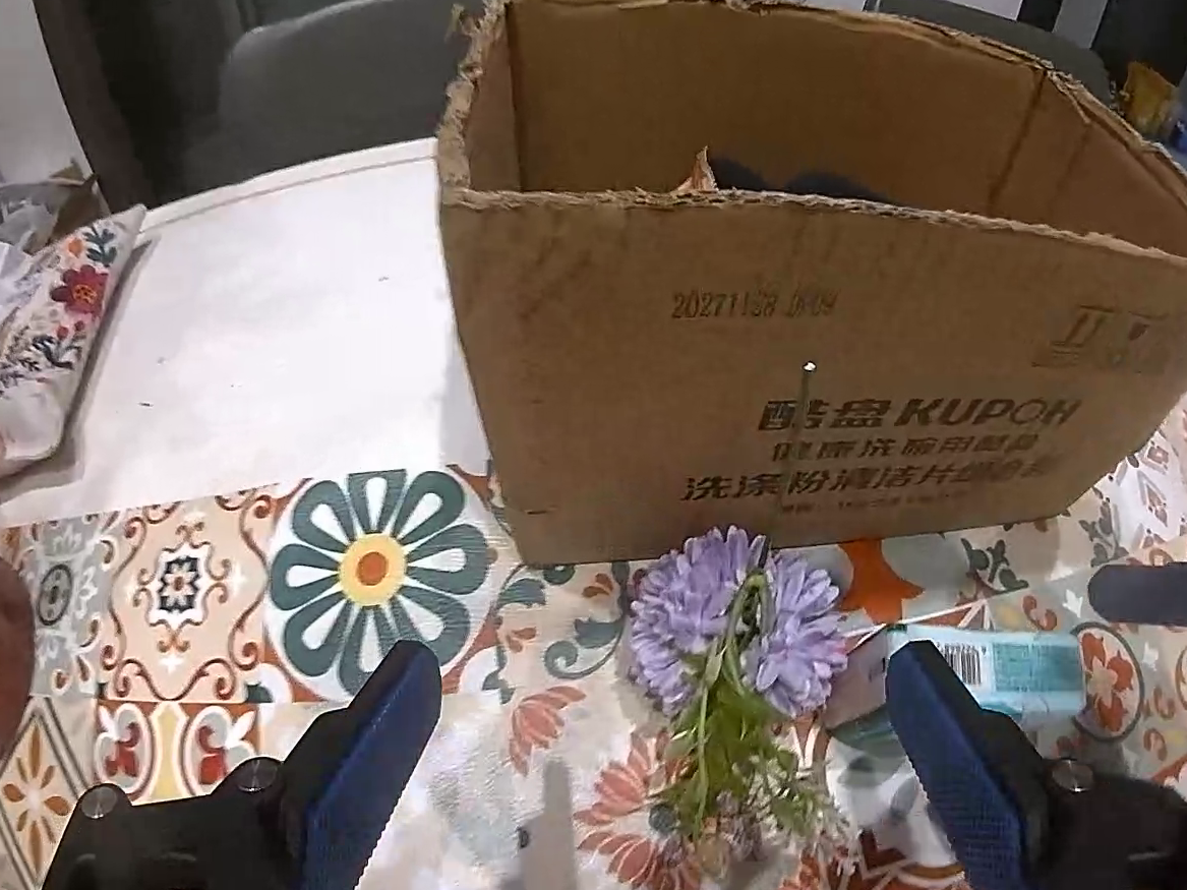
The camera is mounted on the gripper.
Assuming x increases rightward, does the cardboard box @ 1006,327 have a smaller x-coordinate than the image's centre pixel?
no
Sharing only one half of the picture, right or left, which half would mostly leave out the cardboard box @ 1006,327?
left
